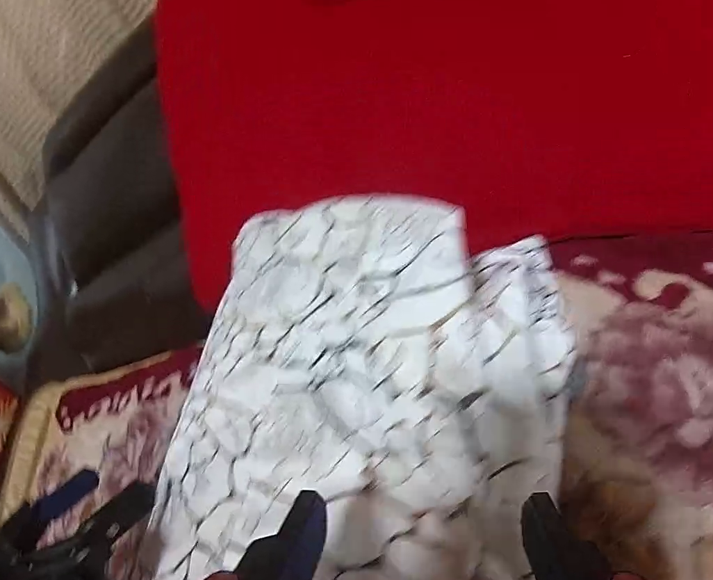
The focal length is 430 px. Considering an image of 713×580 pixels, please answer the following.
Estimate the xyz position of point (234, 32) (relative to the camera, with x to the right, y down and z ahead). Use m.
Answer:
(-0.157, -0.322, 0.444)

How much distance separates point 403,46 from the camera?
36.8 cm

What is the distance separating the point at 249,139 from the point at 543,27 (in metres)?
0.321

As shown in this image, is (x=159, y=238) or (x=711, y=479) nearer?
(x=711, y=479)

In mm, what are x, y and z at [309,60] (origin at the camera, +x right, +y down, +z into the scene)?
(-57, -248, 413)

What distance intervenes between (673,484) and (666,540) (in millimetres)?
26

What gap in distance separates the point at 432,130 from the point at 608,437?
306 millimetres

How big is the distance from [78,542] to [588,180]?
43.6 centimetres

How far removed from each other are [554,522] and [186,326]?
549mm

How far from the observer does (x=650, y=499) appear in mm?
132

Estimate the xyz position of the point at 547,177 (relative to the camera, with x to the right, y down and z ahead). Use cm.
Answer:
(15.9, -10.3, 33.5)

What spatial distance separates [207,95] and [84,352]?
0.500 meters

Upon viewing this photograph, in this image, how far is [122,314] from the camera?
61.0 centimetres

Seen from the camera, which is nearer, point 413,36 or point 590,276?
point 590,276

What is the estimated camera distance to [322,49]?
1.326 ft

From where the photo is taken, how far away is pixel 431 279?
20.7cm

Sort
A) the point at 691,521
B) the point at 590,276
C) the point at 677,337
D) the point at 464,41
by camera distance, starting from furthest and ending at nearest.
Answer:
the point at 464,41 > the point at 590,276 > the point at 677,337 > the point at 691,521

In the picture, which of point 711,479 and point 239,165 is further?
point 239,165

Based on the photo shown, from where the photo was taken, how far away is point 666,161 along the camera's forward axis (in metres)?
0.282

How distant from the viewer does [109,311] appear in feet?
2.065

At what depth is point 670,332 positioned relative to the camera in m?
0.186

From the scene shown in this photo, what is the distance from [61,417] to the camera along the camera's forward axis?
2.043 ft

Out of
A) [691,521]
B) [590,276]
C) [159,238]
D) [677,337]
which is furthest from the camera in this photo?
[159,238]
